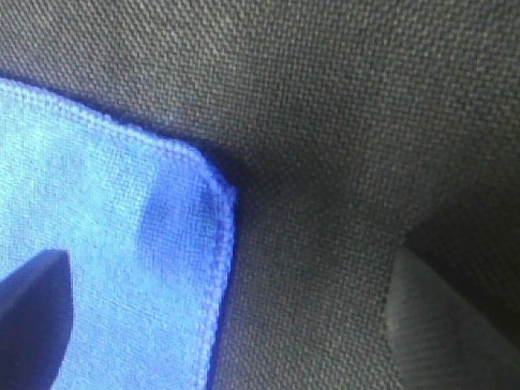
Input: What is the two-direction offset between the gripper axis and the towel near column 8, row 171?
Output: Roughly 6.5 centimeters to the left and 0.9 centimeters up.
Input: what's the forward distance to the towel from the fingertips along the gripper's pointing direction
Output: That'd be 4.7 centimeters.
